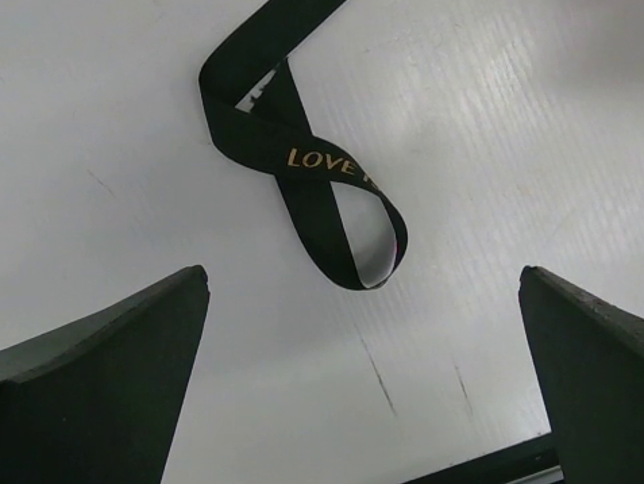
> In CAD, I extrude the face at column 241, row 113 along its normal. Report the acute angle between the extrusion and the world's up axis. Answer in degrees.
5 deg
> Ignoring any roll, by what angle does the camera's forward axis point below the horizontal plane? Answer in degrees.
74 deg
